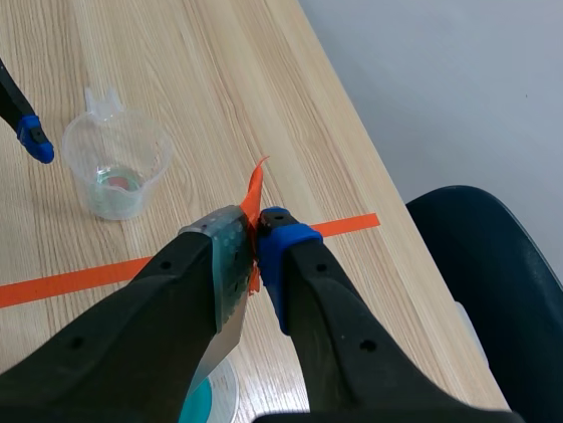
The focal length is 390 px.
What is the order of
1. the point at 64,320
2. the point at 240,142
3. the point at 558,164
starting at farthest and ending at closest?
the point at 558,164 > the point at 240,142 > the point at 64,320

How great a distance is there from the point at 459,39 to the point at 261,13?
0.47 meters

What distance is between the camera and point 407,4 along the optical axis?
32.75 inches

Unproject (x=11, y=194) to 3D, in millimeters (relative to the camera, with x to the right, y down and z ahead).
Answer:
(-270, -17, 397)

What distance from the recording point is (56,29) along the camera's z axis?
0.51m

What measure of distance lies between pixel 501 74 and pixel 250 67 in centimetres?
63.4

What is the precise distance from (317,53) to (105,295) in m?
0.53

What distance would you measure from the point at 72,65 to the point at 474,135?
0.96 metres

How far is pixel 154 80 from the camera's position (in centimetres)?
53.1

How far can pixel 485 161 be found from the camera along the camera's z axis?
1101 millimetres

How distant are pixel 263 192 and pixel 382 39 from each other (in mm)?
607

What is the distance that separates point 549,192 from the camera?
1.13 meters

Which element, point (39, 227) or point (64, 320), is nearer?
point (64, 320)

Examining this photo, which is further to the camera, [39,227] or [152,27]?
[152,27]

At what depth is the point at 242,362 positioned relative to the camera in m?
0.40

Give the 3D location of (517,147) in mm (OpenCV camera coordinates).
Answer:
(637, -174, 1034)

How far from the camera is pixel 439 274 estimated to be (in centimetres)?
55.7

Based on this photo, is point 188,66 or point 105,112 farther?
point 188,66

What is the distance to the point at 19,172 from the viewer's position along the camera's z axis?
0.41 m

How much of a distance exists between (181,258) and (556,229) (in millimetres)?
1482

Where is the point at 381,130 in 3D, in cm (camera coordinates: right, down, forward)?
(28.8, -23.3, 111.8)

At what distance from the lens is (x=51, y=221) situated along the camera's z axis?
0.40 m

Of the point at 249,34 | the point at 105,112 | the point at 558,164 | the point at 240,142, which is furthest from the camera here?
the point at 558,164
